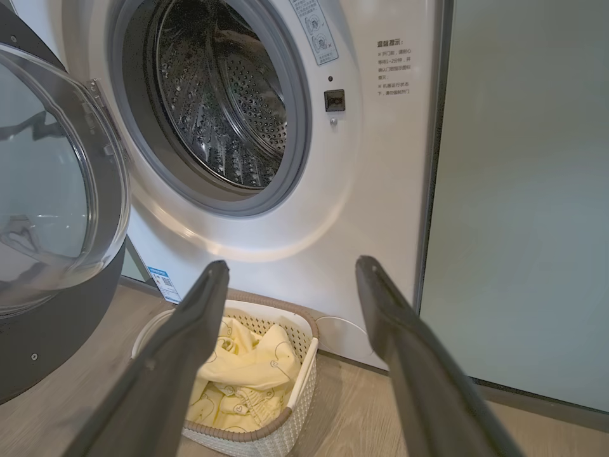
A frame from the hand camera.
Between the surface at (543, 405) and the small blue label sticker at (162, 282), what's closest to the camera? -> the surface at (543, 405)
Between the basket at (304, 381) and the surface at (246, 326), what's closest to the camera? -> the basket at (304, 381)
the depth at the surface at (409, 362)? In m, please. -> 0.071 m
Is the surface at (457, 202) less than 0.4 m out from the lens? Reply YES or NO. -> YES
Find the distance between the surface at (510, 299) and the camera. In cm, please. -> 37.9 cm
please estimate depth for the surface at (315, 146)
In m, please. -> 0.401 m
